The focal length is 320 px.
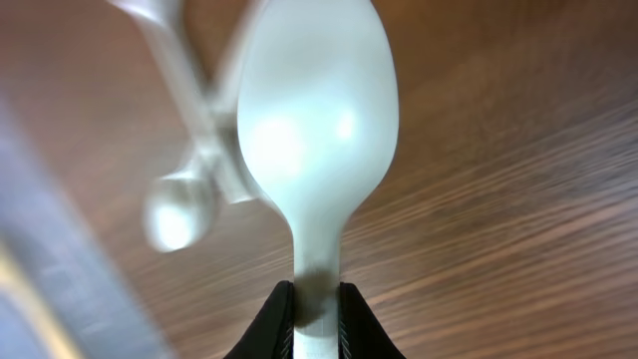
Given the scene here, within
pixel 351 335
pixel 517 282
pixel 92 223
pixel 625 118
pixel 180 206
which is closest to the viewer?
pixel 351 335

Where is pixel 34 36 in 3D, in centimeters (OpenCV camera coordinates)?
(-17.9, -9.0, 20.4)

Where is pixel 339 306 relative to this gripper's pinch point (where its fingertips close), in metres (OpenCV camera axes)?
(0.006, -0.001, -0.010)

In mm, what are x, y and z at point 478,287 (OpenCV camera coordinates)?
(86, 58, 170)

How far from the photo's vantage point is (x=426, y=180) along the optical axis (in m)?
0.163

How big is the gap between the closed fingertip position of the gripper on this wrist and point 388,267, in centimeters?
9.6

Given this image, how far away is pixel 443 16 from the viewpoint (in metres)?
0.143

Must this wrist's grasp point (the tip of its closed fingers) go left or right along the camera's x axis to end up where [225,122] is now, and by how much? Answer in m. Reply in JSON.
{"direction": "left", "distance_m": 0.051}

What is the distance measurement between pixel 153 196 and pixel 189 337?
0.109m

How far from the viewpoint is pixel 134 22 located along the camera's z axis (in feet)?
0.601

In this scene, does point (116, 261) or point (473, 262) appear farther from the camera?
point (116, 261)

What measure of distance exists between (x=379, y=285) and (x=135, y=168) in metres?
0.171

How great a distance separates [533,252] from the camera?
158mm

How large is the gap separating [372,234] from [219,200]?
94 millimetres

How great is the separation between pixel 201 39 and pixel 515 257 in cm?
20.0

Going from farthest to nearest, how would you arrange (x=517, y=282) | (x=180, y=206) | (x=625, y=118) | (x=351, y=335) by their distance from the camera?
(x=180, y=206), (x=517, y=282), (x=625, y=118), (x=351, y=335)

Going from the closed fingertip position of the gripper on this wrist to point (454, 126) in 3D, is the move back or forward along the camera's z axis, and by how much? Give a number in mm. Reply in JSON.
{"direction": "forward", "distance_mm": 58}

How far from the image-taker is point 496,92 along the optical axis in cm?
14.5

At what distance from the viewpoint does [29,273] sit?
0.875 feet

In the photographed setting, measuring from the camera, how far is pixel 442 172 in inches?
6.29

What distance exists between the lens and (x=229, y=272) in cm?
21.1

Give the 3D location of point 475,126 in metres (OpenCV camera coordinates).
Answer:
(0.074, -0.024, 0.151)

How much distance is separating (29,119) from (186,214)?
135mm

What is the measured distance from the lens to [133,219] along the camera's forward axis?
0.728ft

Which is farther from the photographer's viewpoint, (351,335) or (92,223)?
(92,223)

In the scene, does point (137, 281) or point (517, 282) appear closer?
point (517, 282)

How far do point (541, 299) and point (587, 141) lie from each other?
81 mm
